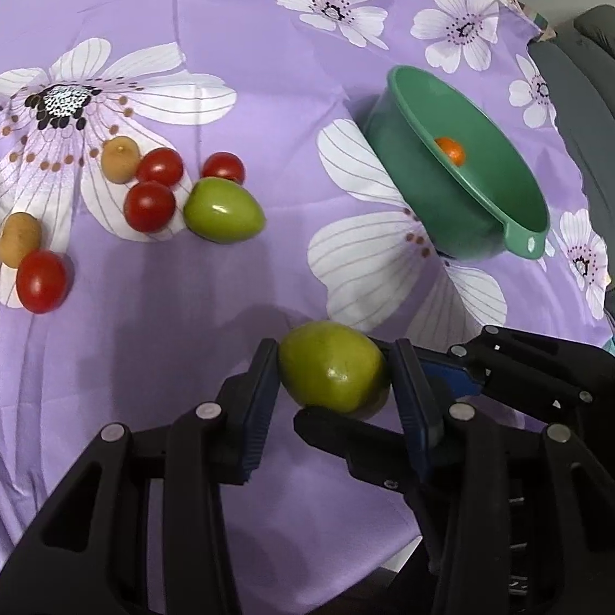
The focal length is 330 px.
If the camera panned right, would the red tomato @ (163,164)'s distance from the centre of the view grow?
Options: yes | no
yes

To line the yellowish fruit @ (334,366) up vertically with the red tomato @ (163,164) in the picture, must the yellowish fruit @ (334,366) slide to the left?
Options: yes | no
yes

